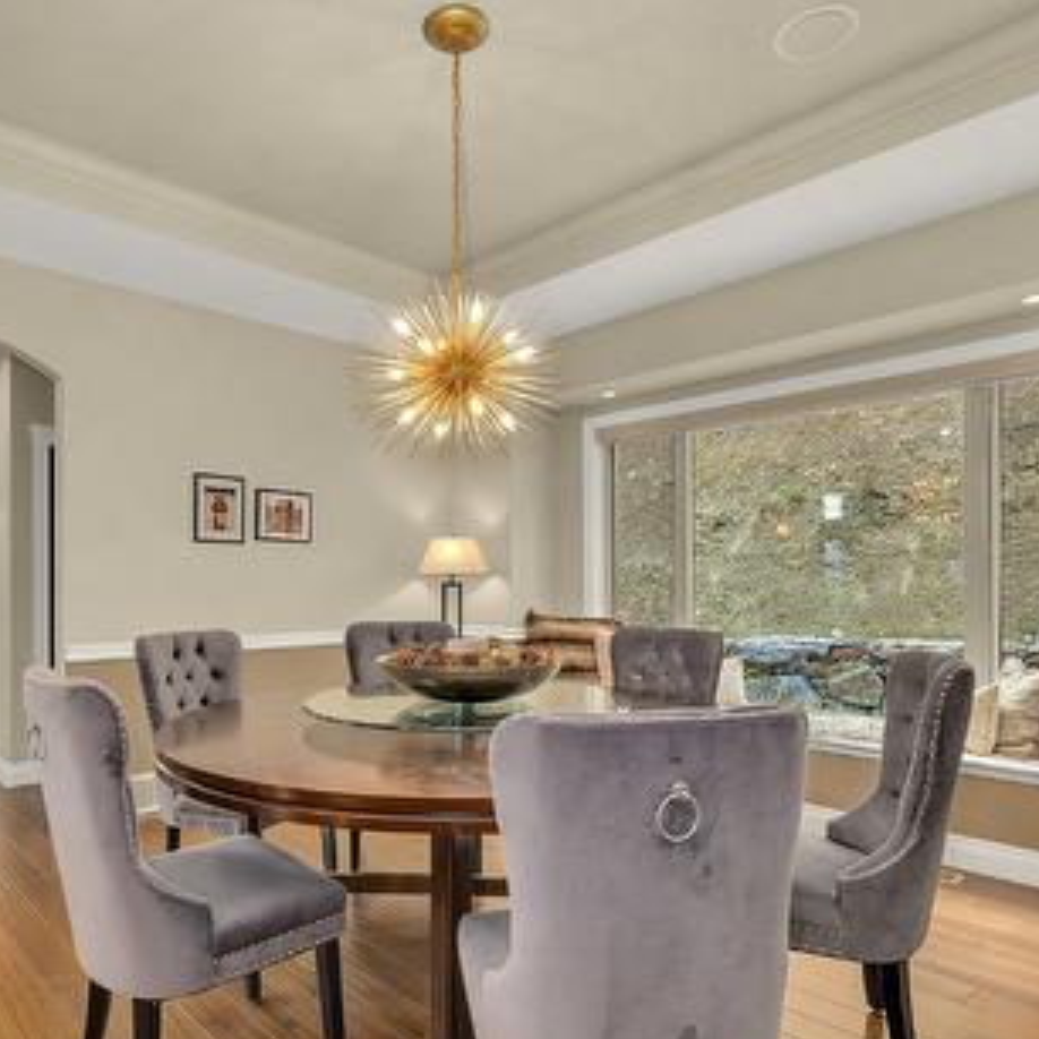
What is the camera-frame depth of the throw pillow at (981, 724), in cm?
353.9
